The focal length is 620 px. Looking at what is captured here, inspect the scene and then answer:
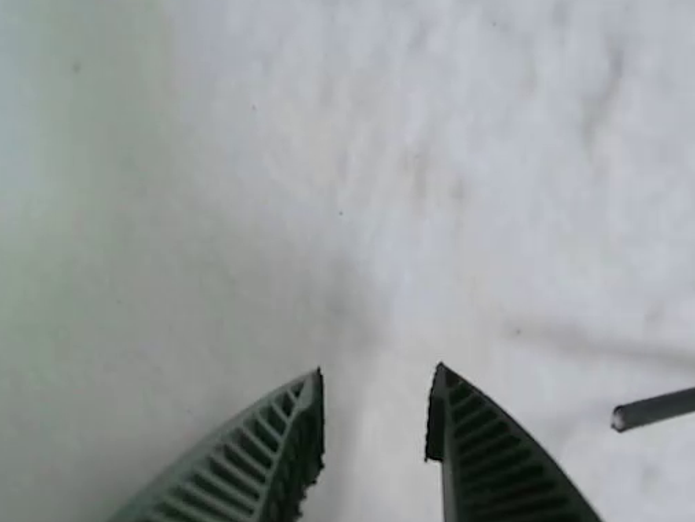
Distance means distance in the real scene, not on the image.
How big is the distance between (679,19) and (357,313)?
0.307 feet

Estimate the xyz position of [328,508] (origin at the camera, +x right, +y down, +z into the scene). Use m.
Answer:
(-0.004, 0.060, 0.151)

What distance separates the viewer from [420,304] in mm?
144

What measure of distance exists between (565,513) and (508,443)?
0.051 feet

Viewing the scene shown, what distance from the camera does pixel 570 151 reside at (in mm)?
138

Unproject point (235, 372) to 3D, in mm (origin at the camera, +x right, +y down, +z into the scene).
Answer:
(-27, 27, 153)

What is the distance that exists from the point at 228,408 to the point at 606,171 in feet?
0.340

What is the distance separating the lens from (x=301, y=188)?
0.148 meters

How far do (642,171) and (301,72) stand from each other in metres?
0.079

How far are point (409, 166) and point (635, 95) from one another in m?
0.050

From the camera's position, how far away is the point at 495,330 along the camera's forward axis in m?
0.141

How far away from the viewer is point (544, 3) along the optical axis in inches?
5.42

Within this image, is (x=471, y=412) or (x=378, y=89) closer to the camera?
(x=471, y=412)

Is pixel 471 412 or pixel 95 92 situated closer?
pixel 471 412

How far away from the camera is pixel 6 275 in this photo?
0.529 feet

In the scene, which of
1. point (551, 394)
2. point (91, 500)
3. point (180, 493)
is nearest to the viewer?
point (180, 493)

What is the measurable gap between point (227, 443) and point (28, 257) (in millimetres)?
91

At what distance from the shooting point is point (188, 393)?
155 millimetres

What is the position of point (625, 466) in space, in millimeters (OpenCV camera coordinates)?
(61, 45, 138)

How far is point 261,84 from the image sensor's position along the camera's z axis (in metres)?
0.148

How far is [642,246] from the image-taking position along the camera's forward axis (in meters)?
0.136

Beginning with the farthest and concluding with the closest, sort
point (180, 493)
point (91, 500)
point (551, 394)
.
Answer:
point (91, 500), point (551, 394), point (180, 493)

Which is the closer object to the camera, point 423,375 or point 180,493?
point 180,493
